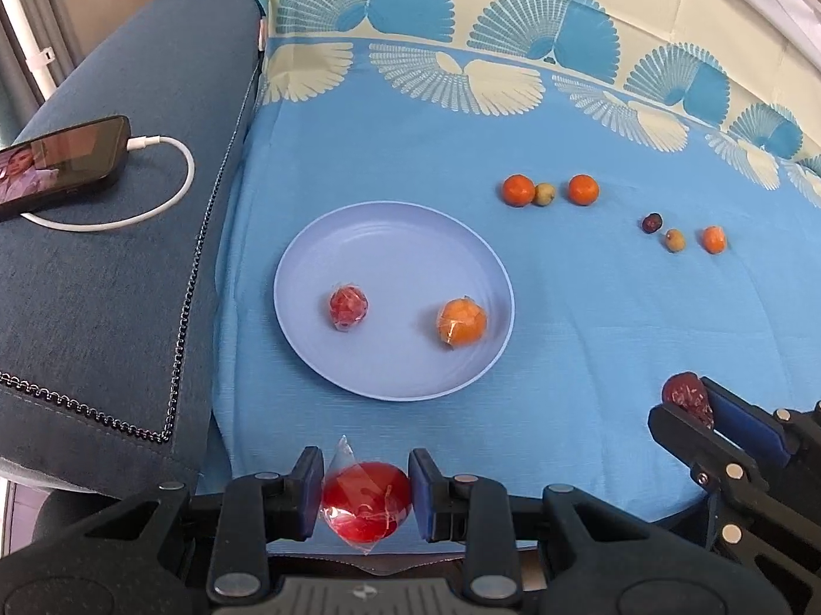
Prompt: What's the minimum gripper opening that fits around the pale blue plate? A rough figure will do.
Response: 202 mm

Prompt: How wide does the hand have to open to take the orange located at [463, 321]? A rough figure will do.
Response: 41 mm

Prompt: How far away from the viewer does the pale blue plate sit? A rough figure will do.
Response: 398 mm

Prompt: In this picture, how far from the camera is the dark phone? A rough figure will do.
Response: 211 mm

